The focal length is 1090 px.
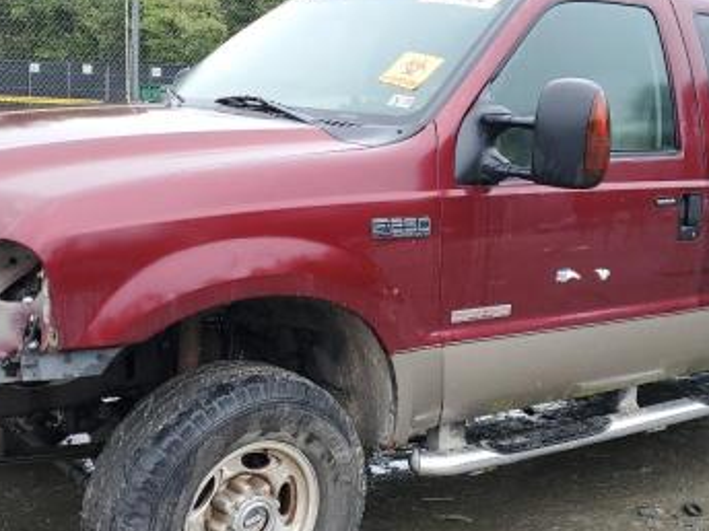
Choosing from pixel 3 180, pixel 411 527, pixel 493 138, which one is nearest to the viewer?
pixel 3 180

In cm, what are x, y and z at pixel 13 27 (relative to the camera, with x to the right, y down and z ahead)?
(-408, -284, 1348)

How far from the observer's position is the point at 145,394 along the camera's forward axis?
367 centimetres

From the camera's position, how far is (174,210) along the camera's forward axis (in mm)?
2989

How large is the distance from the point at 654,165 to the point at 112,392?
7.16 ft

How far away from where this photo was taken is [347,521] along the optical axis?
3465 millimetres

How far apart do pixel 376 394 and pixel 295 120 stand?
96 cm

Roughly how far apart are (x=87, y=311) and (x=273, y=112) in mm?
1307

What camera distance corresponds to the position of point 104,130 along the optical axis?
11.2ft

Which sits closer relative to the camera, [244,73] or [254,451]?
[254,451]

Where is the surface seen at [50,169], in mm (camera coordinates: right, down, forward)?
(-820, -257, 3008)

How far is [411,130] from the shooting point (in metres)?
3.53

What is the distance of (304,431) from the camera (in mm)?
3286

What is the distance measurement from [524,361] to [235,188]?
133 centimetres

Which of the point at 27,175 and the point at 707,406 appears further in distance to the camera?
the point at 707,406

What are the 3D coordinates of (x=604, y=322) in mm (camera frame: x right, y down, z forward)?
(949, 214, 4102)

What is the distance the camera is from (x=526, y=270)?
149 inches

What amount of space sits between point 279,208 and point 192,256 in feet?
1.04

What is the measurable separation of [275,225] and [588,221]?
133cm

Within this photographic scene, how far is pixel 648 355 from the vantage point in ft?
14.2

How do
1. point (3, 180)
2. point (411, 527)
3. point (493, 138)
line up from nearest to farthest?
point (3, 180), point (493, 138), point (411, 527)

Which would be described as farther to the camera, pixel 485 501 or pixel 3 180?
pixel 485 501

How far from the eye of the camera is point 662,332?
4.34m
